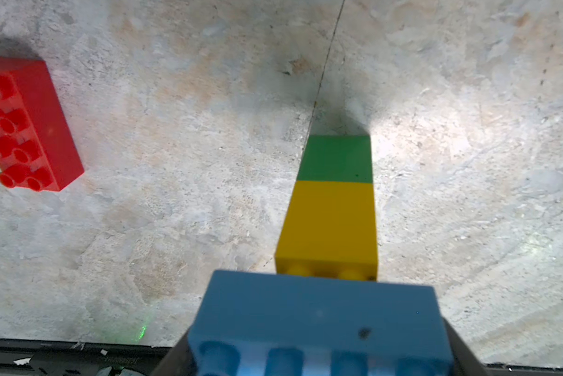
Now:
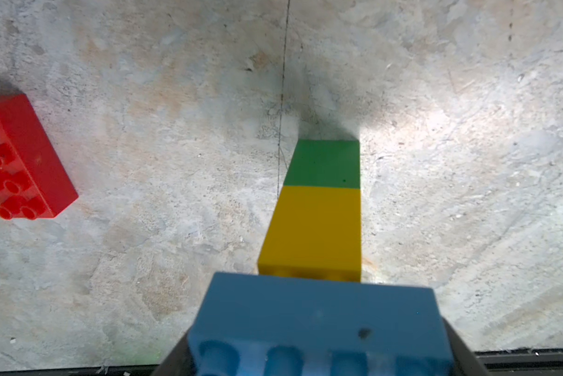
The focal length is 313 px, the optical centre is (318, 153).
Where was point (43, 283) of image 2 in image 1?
[29, 253]
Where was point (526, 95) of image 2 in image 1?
[546, 136]
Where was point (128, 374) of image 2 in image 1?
[105, 352]
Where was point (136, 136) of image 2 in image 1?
[157, 121]
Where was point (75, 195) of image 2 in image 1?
[81, 170]
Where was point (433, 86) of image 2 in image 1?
[463, 115]
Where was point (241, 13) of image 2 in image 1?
[289, 17]
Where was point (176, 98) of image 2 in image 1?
[207, 89]
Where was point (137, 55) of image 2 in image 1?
[173, 40]
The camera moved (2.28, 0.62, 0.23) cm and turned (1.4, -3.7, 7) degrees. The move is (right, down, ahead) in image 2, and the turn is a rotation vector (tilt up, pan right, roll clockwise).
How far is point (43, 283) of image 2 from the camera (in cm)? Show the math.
Same point in image 1: (29, 253)
Lens distortion: small, but non-square pixels can throw off triangulation
Depth by eye ≈ 24.2 cm
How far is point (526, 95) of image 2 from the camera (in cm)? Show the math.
Same point in image 1: (546, 136)
Lens distortion: small
Without the rotation = (546, 136) rotated by (-1.4, 3.7, -7) degrees = (574, 113)
Shift in x = 574 - 526 = 48 px
Pixels from centre = 574 - 318 = 256 px
Depth = (focal length · move right - pixels from centre · move ahead) / shift = (313 · 2.28 - 256 · 0.23) / 48 = (713.64 - 58.88) / 48 = 654.76 / 48 = 13.6 cm
